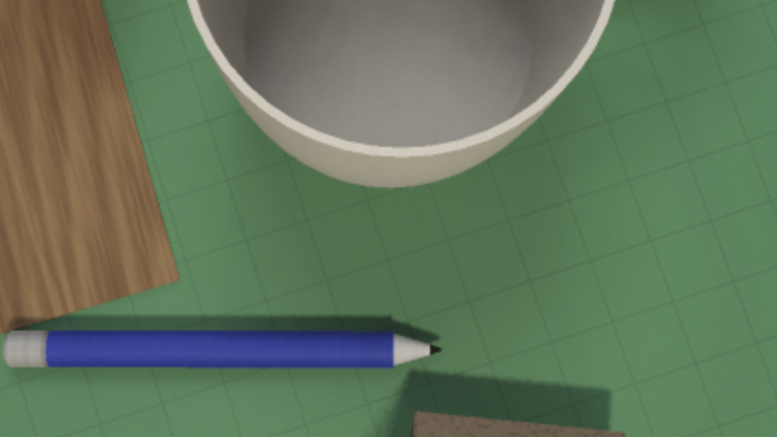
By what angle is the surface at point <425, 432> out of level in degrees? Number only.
48

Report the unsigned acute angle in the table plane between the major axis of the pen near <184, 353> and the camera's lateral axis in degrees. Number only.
0

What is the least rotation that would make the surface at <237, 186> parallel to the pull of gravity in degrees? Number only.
90

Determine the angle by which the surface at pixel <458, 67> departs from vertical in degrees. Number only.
90

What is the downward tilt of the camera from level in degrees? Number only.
84

